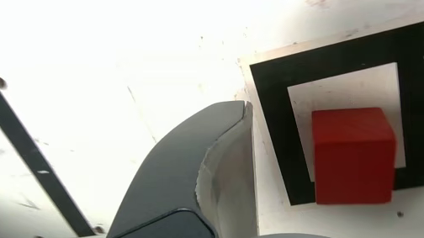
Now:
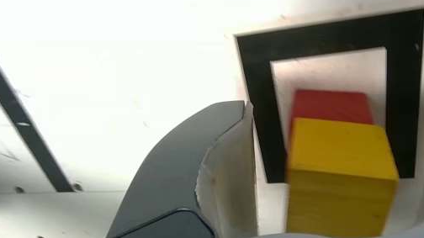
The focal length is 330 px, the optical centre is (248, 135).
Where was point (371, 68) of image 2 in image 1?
[384, 83]
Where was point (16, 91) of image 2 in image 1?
[35, 140]
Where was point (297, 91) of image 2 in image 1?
[314, 112]
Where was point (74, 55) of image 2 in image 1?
[92, 100]
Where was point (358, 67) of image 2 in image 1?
[371, 83]
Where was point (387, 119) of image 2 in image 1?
[404, 130]
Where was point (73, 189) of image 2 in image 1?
[94, 232]
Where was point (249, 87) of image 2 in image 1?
[265, 111]
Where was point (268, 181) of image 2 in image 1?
[291, 204]
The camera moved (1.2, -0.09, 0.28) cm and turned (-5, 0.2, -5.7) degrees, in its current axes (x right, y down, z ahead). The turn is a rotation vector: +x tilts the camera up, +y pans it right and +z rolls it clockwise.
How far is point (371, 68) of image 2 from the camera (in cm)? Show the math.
Match in image 1: (384, 83)
Lens distortion: small
Without the rotation = (384, 83) rotated by (5, -0.2, 5.7) degrees = (391, 67)
Shift in x = 391 - 371 = 20 px
Pixels from centre = 391 - 248 = 143 px
Depth = (focal length * move right - pixels from centre * move ahead) / shift = (330 * 1.2 - 143 * 0.28) / 20 = (396 - 40.04) / 20 = 355.96 / 20 = 17.8 cm
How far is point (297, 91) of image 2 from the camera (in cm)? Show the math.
Match in image 1: (314, 112)
Lens distortion: small
Without the rotation = (314, 112) rotated by (5, -0.2, 5.7) degrees = (317, 90)
Shift in x = 317 - 297 = 20 px
Pixels from centre = 317 - 248 = 69 px
Depth = (focal length * move right - pixels from centre * move ahead) / shift = (330 * 1.2 - 69 * 0.28) / 20 = (396 - 19.32) / 20 = 376.68 / 20 = 18.8 cm
